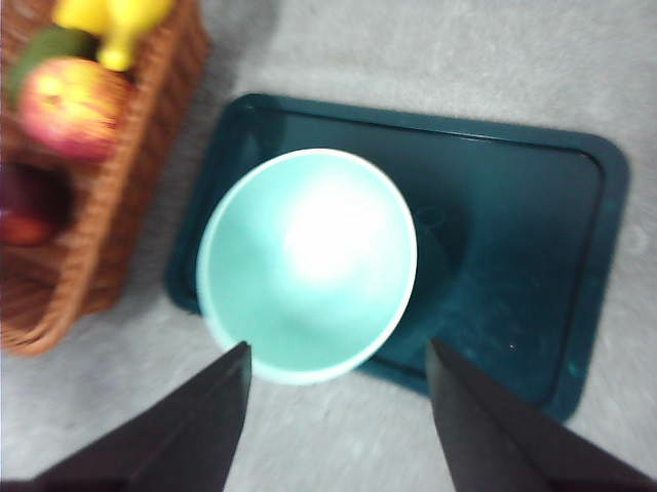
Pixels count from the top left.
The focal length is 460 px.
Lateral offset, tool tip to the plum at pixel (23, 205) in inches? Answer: Left: 8.6 in
